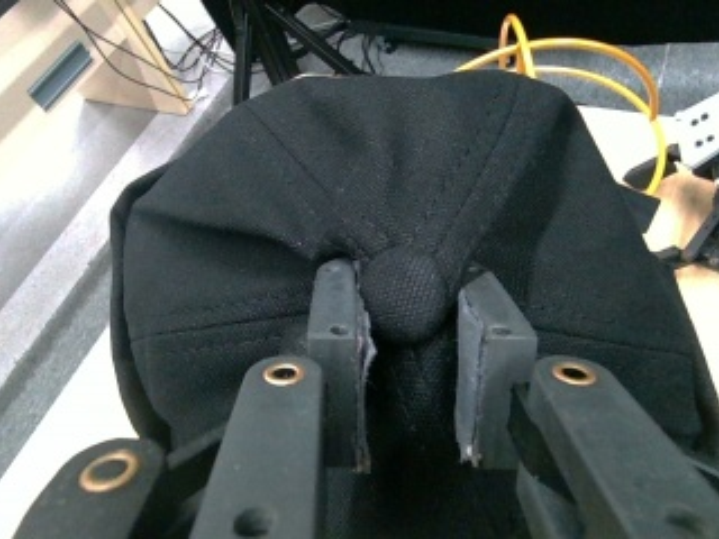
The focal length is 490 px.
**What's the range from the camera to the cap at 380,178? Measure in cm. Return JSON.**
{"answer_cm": 10.9}

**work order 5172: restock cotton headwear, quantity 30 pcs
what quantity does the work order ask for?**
30 pcs

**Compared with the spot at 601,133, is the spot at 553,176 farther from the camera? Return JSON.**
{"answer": false}

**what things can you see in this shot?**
a black cap, gripper jaws, a yellow cable, black wires

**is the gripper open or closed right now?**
open, jaws apart

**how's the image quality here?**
a bit soft and grainy, but clear enough

